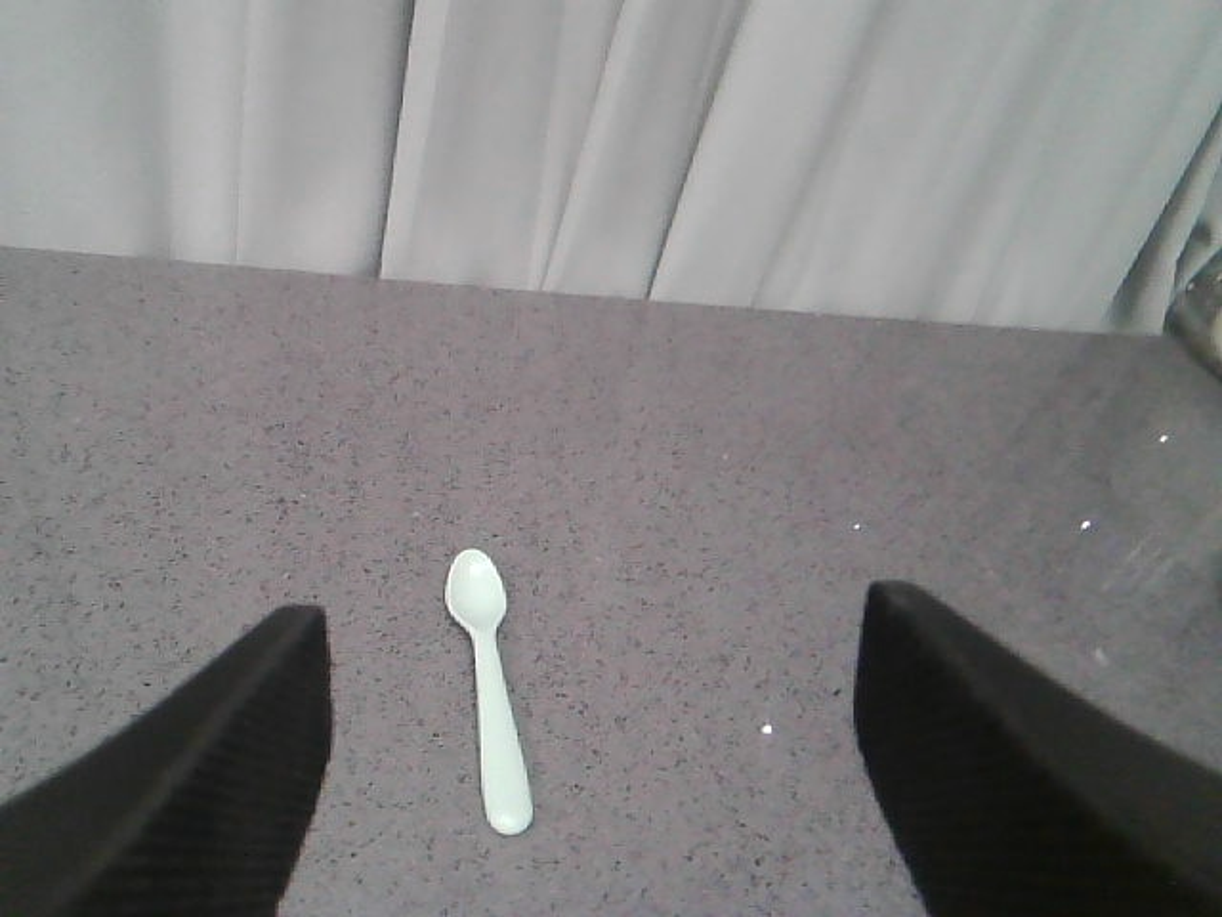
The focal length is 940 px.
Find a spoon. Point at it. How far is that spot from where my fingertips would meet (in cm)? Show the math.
Where the fingertips would meet: at (590, 662), depth ~ 12.0 cm
Spoon: at (491, 709), depth ~ 46.8 cm
Ahead = object depth - fingertip depth = 46.8 - 12.0 = 34.8 cm
Right of the fingertips ~ -4.8 cm
Down from the fingertips ~ 11.0 cm
Distance = sqrt(ahead**2 + right**2 + down**2) = sqrt(34.8**2 + (-4.8)**2 + 11.0**2) = 36.8 cm
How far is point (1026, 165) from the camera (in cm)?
81.1
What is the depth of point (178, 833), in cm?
7.7
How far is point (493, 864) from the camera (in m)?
0.422
